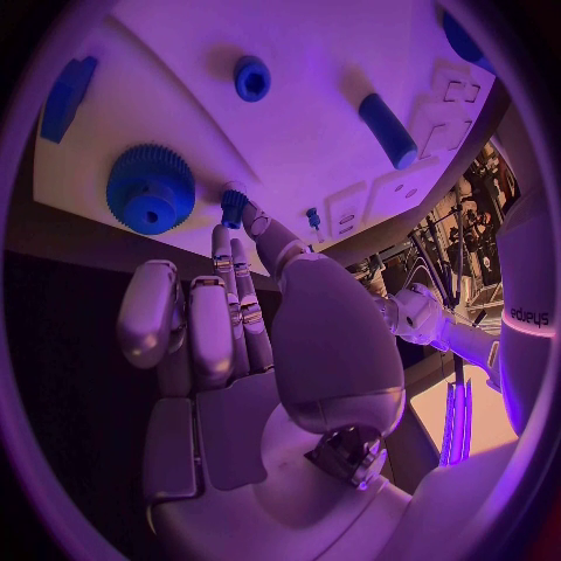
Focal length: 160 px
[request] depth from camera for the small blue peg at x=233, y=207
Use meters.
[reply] ~0.120 meters
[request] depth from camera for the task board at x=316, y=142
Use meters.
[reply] ~0.096 meters
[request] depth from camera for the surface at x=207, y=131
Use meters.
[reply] ~0.073 meters
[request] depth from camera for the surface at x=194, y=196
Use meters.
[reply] ~0.100 meters
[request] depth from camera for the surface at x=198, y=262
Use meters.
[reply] ~0.214 meters
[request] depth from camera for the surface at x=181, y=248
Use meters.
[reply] ~0.168 meters
